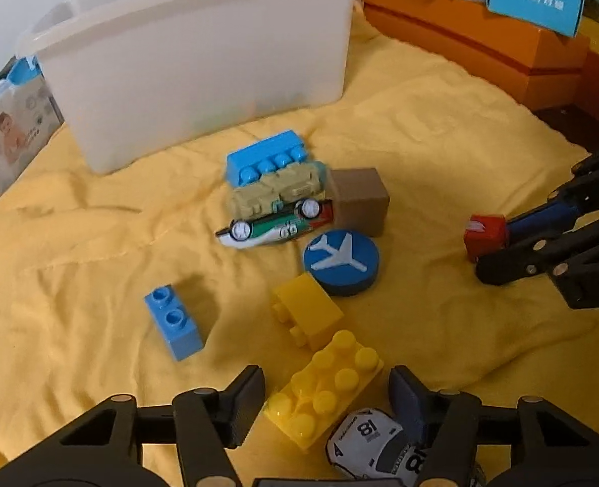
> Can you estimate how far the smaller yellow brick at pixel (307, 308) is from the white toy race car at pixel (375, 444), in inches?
approximately 2.7 inches
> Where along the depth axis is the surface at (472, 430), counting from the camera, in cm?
approximately 7.3 centimeters
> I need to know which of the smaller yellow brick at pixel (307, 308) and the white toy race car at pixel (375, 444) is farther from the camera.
the smaller yellow brick
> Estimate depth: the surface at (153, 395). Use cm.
approximately 15.6 centimeters
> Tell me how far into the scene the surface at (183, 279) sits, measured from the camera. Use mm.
approximately 201 millimeters
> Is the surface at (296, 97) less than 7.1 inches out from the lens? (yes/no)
no
